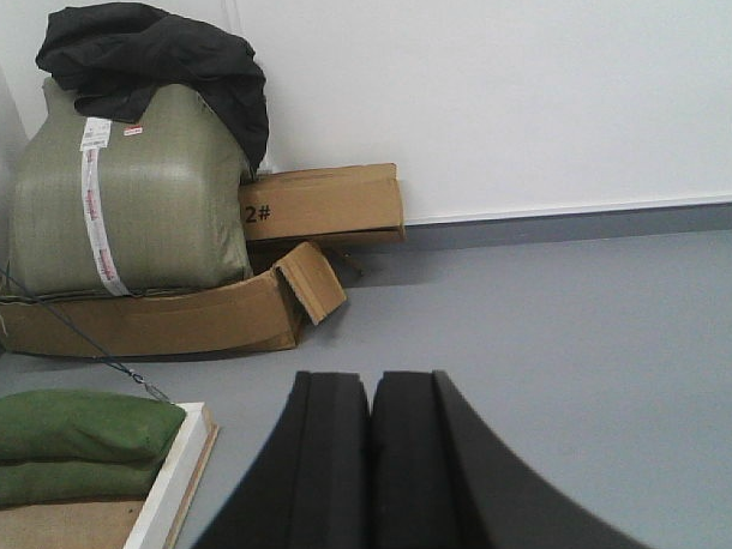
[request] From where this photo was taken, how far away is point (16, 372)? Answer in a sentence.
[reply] I'd say 1.78 m.
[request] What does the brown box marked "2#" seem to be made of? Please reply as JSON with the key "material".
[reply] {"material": "cardboard"}
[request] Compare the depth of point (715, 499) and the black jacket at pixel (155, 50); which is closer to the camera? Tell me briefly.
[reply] Closer: point (715, 499)
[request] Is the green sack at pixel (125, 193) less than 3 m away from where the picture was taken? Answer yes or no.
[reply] Yes
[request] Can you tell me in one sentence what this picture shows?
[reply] A dark gripper reaches over a grey surface, with a big bulging green bundle, black cloth and cardboard boxes to the left and a white wall behind.
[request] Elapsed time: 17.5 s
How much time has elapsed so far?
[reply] 17.5 seconds have elapsed.
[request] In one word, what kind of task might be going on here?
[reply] Handling
